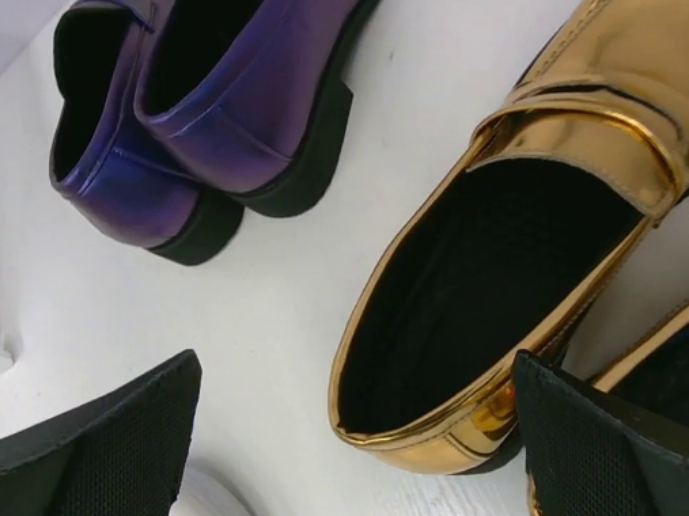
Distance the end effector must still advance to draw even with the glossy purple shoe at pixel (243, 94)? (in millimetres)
About 160 mm.

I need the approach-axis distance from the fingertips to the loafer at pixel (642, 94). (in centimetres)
About 9 cm.

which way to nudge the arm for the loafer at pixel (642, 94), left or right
Right.

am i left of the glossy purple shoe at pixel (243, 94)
No.

